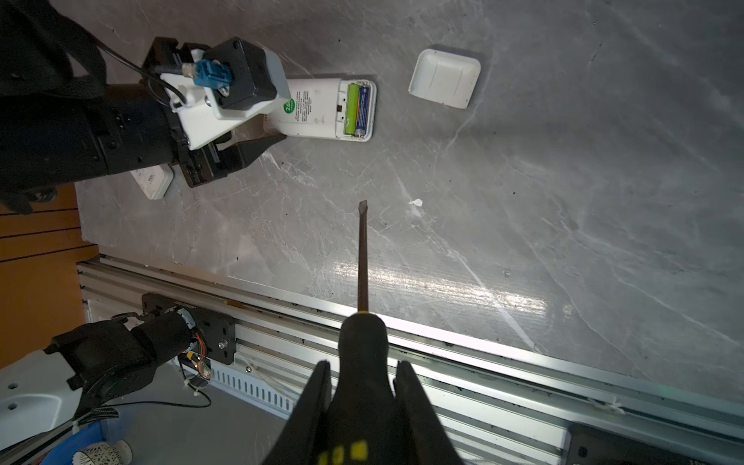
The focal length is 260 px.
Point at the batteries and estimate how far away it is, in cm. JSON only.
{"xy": [356, 109], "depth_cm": 25.6}
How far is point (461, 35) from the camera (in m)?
0.23
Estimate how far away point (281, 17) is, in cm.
28.6
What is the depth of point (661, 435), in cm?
21.9
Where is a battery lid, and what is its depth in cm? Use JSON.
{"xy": [445, 78], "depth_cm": 23.1}
